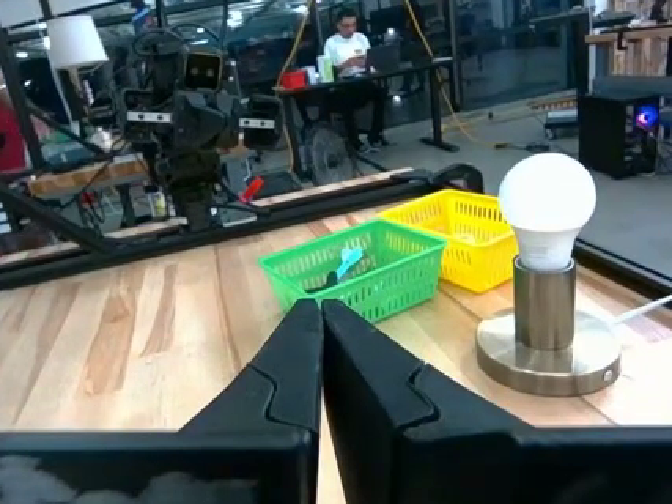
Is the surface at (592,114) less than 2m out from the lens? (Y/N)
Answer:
N
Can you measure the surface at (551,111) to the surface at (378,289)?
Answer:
around 4.73m
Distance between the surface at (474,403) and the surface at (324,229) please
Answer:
around 0.68m
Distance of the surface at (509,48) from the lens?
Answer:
around 4.47m
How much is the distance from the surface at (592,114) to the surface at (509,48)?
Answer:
around 1.25m
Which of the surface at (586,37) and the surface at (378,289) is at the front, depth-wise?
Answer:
the surface at (378,289)
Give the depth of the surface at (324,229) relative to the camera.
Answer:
around 0.74m
